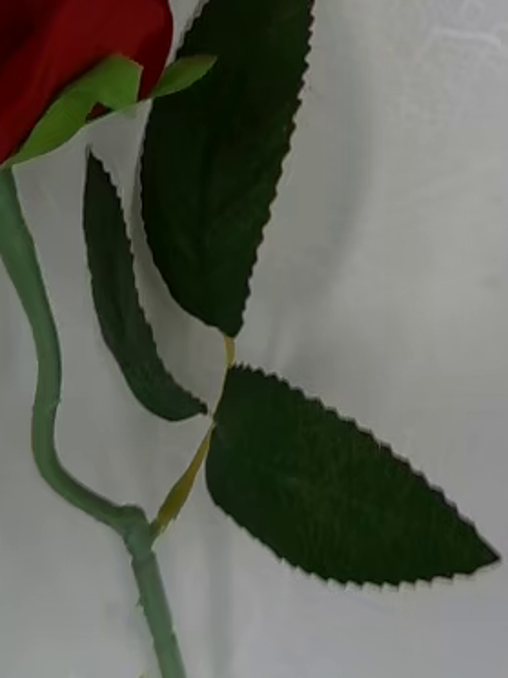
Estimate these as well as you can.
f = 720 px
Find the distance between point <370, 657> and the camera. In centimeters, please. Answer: 21.8 cm
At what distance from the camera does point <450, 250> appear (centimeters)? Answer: 15.8 cm
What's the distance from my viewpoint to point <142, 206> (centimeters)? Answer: 14.8 cm
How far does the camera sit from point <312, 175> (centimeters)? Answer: 14.8 cm
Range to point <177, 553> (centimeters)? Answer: 19.5 cm
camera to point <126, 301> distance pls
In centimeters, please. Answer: 15.7 cm
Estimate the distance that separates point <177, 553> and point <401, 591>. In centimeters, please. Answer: 6.3 cm
